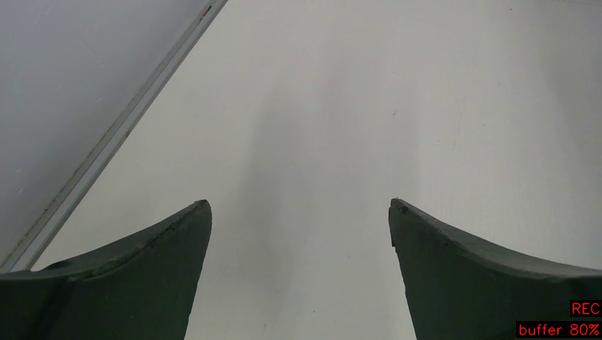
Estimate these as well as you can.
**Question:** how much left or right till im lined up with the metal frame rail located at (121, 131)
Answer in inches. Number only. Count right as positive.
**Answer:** -7.5

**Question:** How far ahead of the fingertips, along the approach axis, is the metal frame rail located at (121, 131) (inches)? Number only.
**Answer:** 6.2

